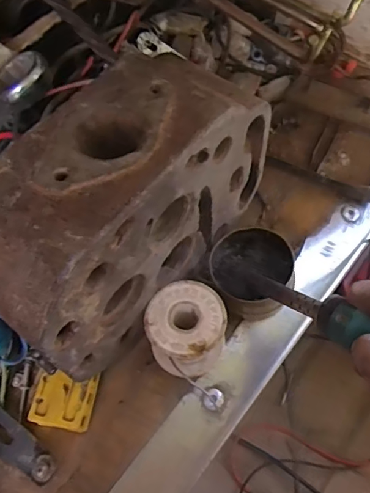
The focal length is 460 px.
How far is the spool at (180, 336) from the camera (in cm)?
32.6
